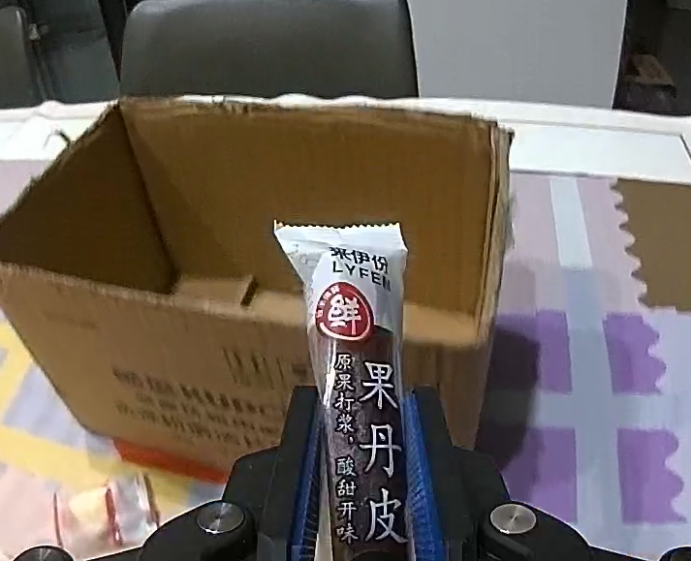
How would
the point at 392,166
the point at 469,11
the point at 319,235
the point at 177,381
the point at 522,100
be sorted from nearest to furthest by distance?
the point at 319,235
the point at 177,381
the point at 392,166
the point at 469,11
the point at 522,100

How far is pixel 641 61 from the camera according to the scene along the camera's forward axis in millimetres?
1741

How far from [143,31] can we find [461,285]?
557 mm

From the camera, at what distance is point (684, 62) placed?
2.292 metres

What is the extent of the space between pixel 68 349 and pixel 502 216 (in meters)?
0.207

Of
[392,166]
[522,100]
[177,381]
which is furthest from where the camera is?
[522,100]

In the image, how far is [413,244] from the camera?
35.4 cm

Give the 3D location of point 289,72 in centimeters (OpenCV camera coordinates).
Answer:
(-6.7, -24.2, 66.8)

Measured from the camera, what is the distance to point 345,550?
0.300 feet

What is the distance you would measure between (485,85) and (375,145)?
119.0 cm

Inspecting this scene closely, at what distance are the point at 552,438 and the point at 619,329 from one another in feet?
0.328

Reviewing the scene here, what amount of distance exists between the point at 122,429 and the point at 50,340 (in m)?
0.079

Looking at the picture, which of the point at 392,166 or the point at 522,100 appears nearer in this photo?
the point at 392,166

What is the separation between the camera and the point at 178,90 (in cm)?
69.8

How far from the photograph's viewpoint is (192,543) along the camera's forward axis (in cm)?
6.9

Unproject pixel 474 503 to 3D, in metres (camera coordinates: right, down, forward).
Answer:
(0.018, 0.033, 0.081)

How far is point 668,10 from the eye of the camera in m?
2.795

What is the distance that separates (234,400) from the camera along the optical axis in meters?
0.249

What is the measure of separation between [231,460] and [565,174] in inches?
14.98

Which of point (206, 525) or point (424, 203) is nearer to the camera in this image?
point (206, 525)

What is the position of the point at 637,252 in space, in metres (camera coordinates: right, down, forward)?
(0.226, -0.020, 0.425)

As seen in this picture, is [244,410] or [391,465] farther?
[244,410]

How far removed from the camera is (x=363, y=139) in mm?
311
